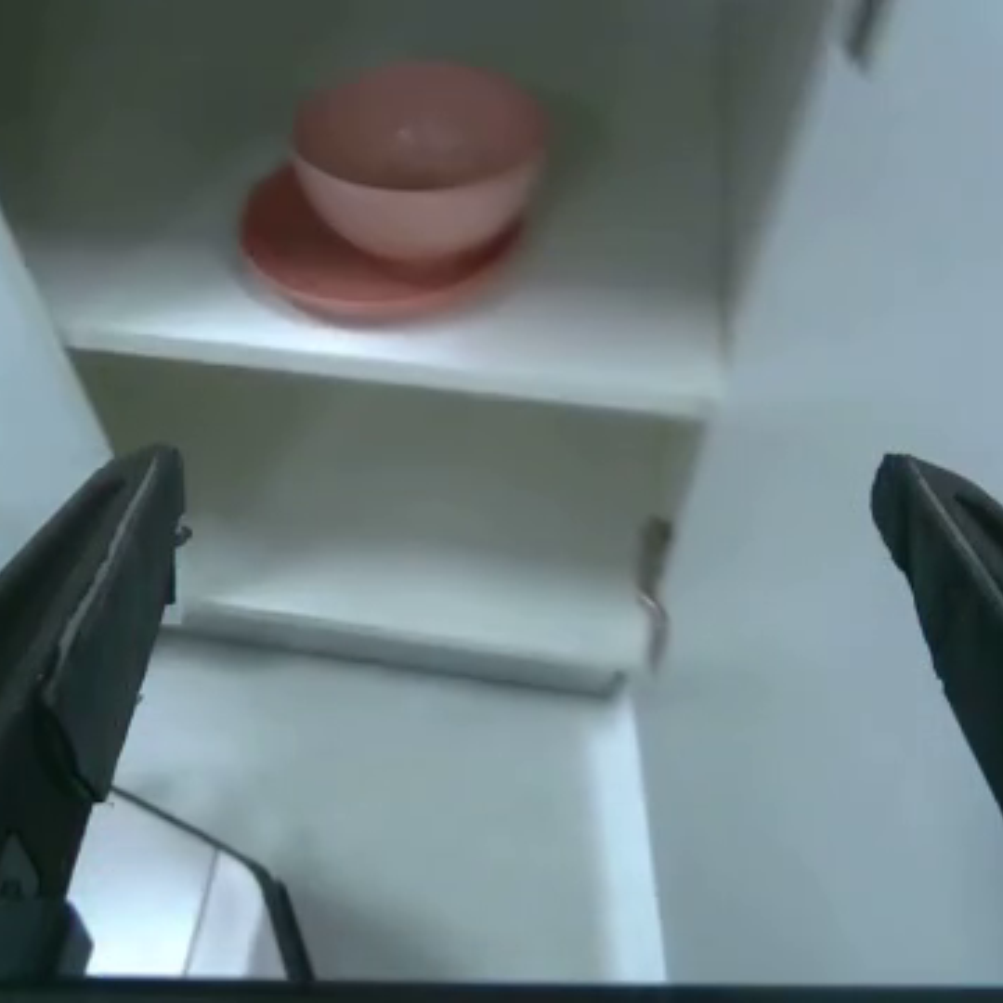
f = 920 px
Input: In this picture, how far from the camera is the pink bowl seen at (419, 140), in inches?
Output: 22.1 inches.
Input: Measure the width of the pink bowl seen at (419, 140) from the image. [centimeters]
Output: My estimate is 14.8 centimeters.
